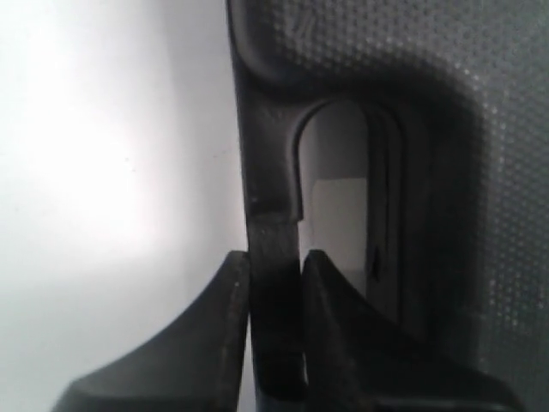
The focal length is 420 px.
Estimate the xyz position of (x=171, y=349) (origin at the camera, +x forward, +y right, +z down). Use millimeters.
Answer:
(68, -16, 26)

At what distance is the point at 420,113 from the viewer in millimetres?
86

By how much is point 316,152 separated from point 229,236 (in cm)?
4.0

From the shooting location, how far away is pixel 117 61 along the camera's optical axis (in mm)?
124

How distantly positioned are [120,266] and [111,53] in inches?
2.62

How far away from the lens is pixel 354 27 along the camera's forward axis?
0.251 ft

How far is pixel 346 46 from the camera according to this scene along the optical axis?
0.077 m

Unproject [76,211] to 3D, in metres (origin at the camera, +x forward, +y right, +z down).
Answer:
(0.133, -0.062, 0.008)

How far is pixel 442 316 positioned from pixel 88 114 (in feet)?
0.361

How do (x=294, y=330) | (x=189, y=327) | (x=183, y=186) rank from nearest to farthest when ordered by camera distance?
(x=189, y=327), (x=294, y=330), (x=183, y=186)

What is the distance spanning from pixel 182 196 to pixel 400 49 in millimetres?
83

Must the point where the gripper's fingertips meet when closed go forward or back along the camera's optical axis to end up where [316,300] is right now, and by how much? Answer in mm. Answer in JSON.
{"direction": "back", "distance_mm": 25}

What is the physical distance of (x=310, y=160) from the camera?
137mm

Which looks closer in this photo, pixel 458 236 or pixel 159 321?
pixel 458 236

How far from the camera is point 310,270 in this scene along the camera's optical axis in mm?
104

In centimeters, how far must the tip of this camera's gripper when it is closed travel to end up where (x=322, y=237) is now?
3.1

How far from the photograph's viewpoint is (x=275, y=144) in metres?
0.098

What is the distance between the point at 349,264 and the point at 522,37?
8.9 centimetres

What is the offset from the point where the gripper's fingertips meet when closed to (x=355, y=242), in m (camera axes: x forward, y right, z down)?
(0.024, 0.026, -0.013)

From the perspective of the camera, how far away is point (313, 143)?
137 millimetres

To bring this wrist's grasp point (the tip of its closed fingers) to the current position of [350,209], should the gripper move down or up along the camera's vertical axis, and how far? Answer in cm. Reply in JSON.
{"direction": "up", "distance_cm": 2.4}

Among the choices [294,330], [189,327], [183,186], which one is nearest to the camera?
[189,327]

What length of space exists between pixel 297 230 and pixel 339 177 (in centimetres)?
3.8

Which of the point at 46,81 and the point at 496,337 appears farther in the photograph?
the point at 46,81

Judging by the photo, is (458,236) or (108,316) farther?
(108,316)

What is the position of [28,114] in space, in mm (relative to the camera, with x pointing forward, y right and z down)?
(126, -72, -21)

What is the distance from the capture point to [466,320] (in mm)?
91
